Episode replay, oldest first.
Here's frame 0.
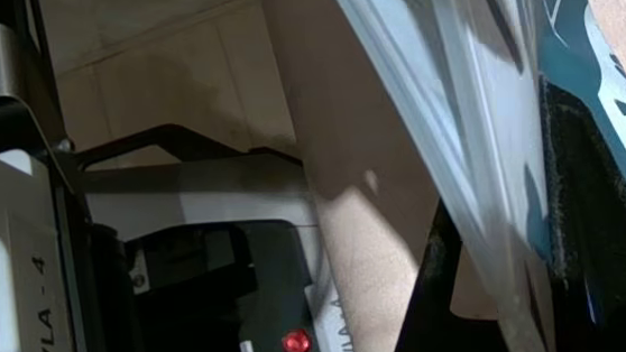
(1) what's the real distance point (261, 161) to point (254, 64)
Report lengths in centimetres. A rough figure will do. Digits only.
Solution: 37
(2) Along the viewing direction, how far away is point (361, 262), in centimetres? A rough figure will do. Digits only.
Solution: 25
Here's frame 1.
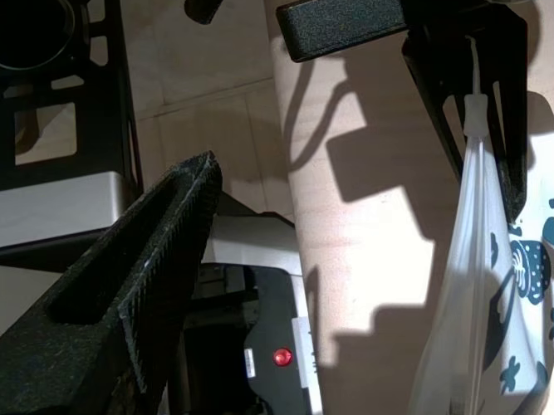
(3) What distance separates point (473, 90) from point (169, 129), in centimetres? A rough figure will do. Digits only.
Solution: 116
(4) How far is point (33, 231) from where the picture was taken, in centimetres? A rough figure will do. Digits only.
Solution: 52
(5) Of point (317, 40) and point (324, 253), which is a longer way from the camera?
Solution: point (324, 253)
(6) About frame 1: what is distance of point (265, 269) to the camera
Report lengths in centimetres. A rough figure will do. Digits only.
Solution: 87
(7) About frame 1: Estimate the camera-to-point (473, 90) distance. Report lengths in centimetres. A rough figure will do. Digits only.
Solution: 16
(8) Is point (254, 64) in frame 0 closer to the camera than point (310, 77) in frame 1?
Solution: no
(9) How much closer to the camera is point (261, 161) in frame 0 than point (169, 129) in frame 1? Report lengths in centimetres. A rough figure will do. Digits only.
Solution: 42
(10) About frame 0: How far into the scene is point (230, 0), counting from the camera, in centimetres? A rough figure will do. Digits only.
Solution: 123
